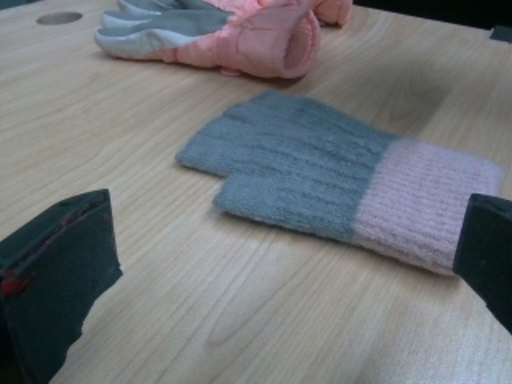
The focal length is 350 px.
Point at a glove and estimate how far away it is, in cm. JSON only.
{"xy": [253, 37], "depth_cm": 24.8}
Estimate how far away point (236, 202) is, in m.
0.162
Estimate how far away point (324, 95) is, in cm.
26.1
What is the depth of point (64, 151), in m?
0.208
